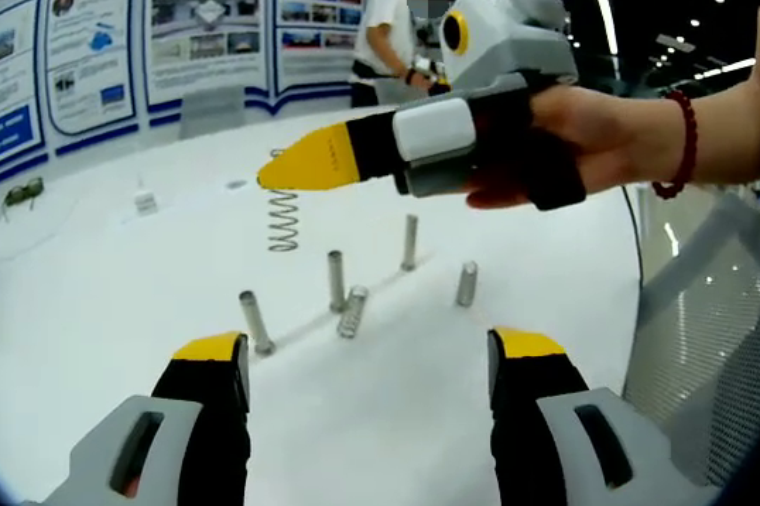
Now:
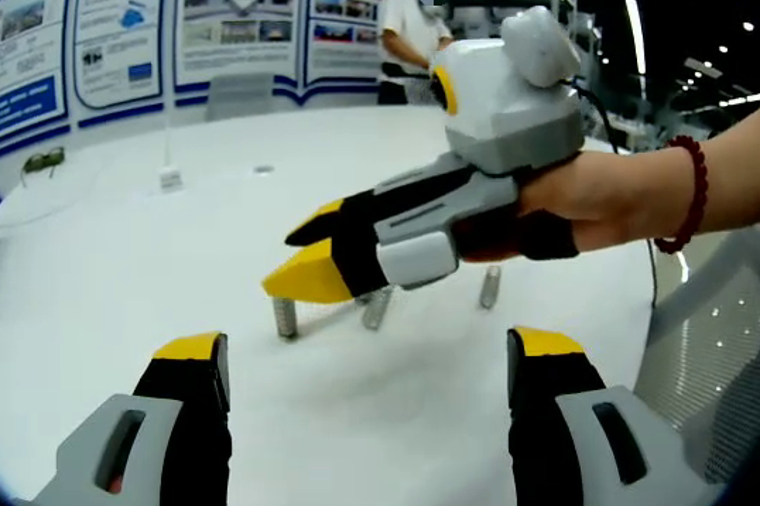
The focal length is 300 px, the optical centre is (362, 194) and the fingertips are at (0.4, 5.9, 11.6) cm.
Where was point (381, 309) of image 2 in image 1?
[356, 316]
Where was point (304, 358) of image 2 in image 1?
[285, 368]
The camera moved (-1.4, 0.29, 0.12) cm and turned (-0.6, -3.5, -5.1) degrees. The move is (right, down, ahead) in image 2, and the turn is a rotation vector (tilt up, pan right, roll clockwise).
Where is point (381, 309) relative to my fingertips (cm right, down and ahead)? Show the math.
Match in image 1: (356, 316)
Lens distortion: too large to triangulate
Depth: about 23.7 cm
Right of the camera: about 1.6 cm
Down from the camera: about 9.6 cm
Offset = (right, down, depth) - fingertips = (1.6, 9.6, 23.7) - (0.4, 5.9, 11.6) = (1.2, 3.7, 12.1) cm
Would the fingertips close on that exact spot? no
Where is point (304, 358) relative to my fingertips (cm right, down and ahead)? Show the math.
Match in image 1: (285, 368)
Lens distortion: too large to triangulate
Depth: about 19.1 cm
Right of the camera: about -4.2 cm
Down from the camera: about 11.9 cm
Offset = (right, down, depth) - fingertips = (-4.2, 11.9, 19.1) - (0.4, 5.9, 11.6) = (-4.6, 6.0, 7.5) cm
Would the fingertips close on that exact spot? no
